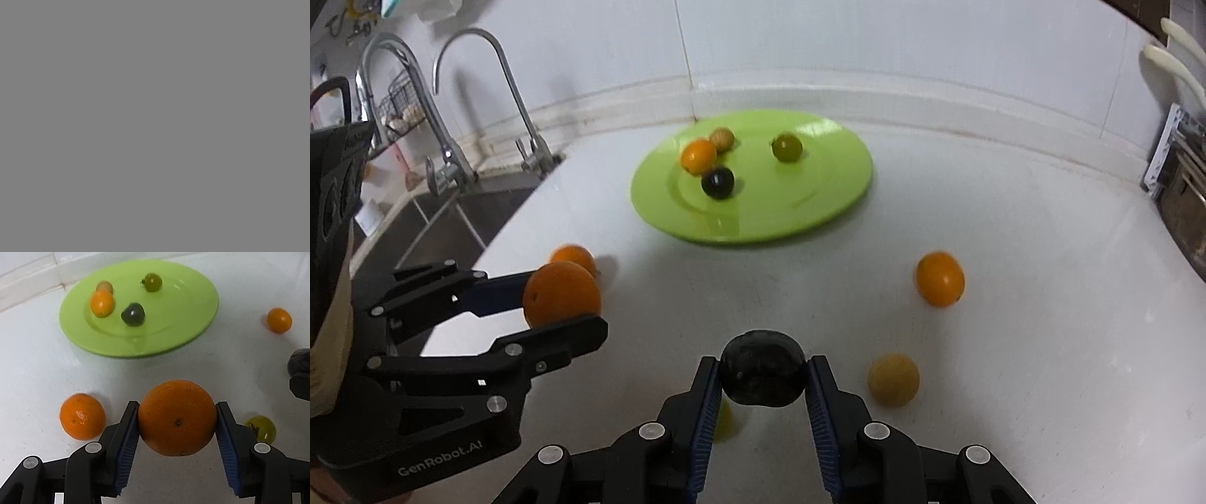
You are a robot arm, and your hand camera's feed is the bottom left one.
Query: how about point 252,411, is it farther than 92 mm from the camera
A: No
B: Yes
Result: B
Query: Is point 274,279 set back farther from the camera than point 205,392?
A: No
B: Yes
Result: B
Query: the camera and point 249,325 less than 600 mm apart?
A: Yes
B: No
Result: A
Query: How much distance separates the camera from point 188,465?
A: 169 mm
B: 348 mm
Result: A
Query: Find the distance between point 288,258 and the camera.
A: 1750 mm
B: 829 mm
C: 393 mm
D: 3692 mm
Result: C
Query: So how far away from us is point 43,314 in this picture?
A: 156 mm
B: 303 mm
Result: B
